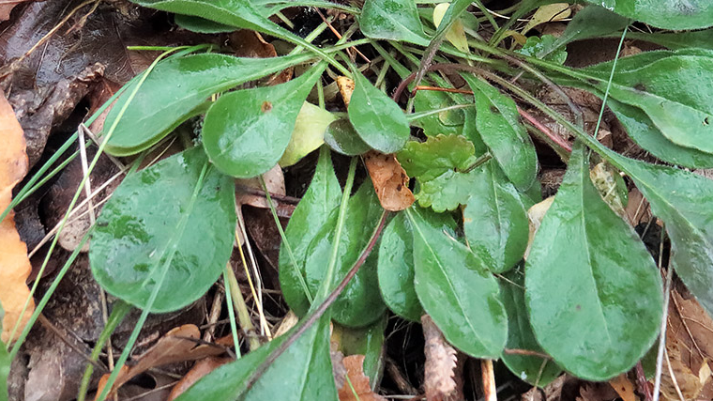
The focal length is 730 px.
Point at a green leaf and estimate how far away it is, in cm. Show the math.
Position in the image: (590, 284)
Edges: (574, 151), (607, 378)
Span in pixels = √((607 − 574)² + (378 − 151)²) = 229 px
True span ≈ 6.2 cm
Depth = focal length × true span / span in pixels = 730 × 6.2 / 229 = 19.8 cm
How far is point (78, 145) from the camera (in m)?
0.20
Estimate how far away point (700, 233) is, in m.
0.21
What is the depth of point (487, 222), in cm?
21.3
